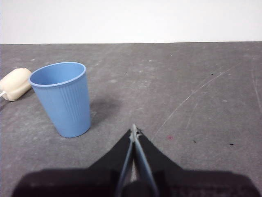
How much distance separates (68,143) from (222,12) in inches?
25.15

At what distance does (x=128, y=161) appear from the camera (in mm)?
99

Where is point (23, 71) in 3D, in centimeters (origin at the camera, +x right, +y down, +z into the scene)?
(-26.4, -6.4, 44.5)

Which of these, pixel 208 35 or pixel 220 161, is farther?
pixel 208 35

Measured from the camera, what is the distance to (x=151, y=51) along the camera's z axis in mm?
648

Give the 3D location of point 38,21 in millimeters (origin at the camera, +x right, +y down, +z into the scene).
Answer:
(-399, -318, 774)

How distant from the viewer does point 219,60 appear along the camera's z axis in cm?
54.0

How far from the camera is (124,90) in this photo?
435mm

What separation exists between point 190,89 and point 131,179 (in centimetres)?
25.3

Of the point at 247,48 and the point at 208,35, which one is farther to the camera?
the point at 208,35

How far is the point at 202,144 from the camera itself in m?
0.28

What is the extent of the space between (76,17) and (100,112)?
0.53 m

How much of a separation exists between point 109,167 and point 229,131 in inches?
10.70

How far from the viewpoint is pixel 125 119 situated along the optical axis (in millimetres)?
343

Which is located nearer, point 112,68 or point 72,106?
point 72,106

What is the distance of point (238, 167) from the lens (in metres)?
0.24

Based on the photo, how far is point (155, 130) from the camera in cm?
31.1

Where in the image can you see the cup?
[62,98]
